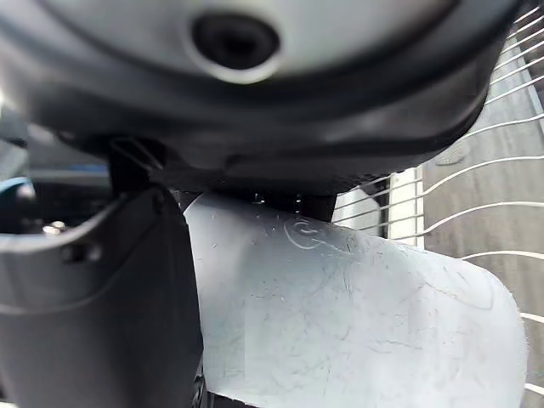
[request] Range to pixel (171, 218)?
[reply] 6 cm
[request] How far is pixel (171, 218) located from pixel (112, 133)?
[reply] 2 cm
[request] Tell me the distance from the viewpoint to pixel (384, 383).
[reply] 8 cm
[request] Tell which is farther away: pixel (112, 133) or pixel (329, 173).
[reply] pixel (329, 173)
